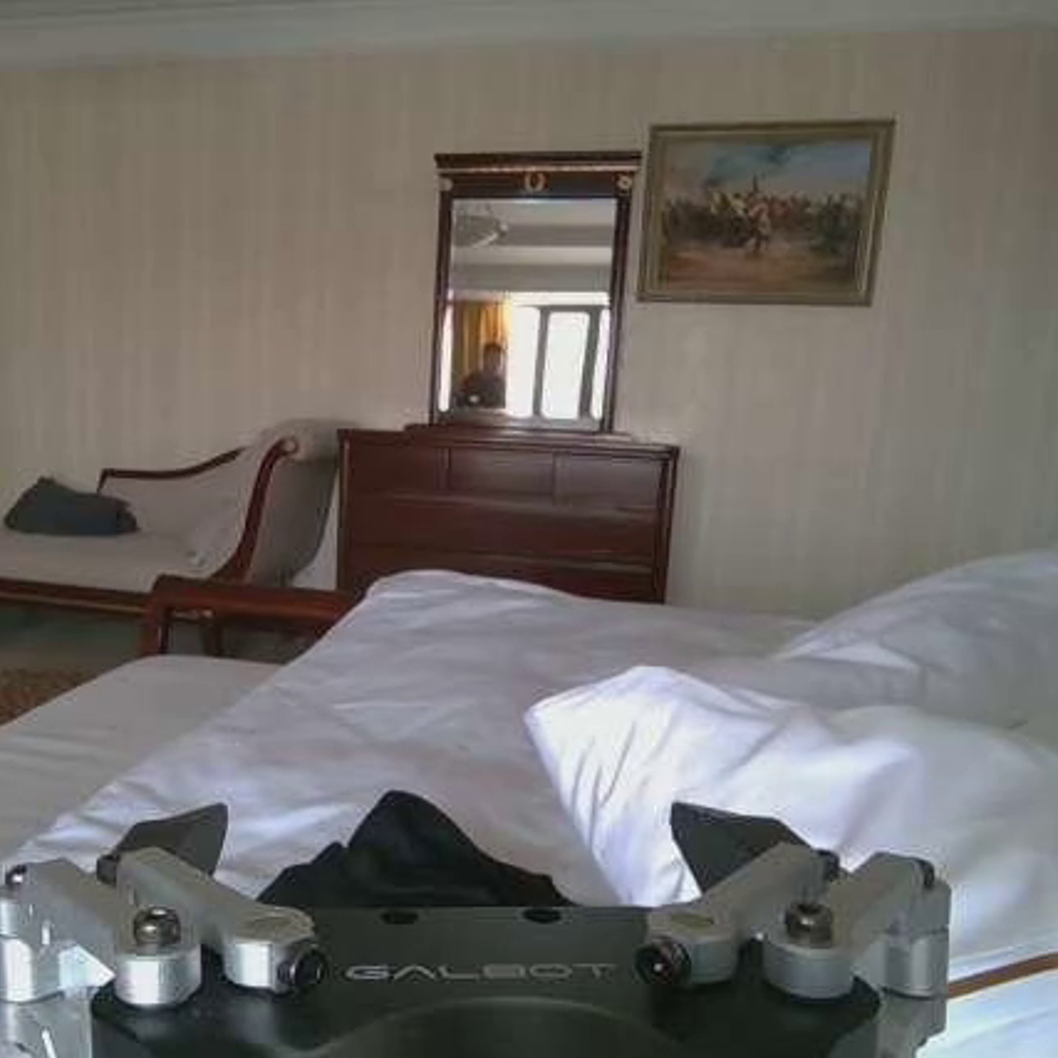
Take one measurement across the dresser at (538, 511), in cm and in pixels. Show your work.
Real size ~ 109.8 cm
Endpoints: (340, 505), (670, 516)
Apparent size = sqrt((670 - 340)**2 + (516 - 505)**2) = 330 px
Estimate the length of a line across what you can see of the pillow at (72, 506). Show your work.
Real size ~ 43.4 cm
Endpoints: (13, 506), (127, 506)
Apparent size = 127 - 13 = 114 px
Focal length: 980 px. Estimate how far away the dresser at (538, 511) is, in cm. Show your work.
Depth = focal length * real size / apparent size = 980 * 109.8 / 330 = 326.1 cm
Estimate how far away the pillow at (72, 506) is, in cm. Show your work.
Depth = focal length * real size / apparent size = 980 * 43.4 / 114 = 373.1 cm
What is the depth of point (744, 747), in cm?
45.1
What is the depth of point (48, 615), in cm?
400.7
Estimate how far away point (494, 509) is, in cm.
325.5
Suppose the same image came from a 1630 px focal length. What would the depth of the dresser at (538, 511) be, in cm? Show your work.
Depth = focal length * real size / apparent size = 1630 * 109.8 / 330 = 542.3 cm
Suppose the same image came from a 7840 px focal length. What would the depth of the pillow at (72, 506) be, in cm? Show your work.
Depth = focal length * real size / apparent size = 7840 * 43.4 / 114 = 2984.7 cm
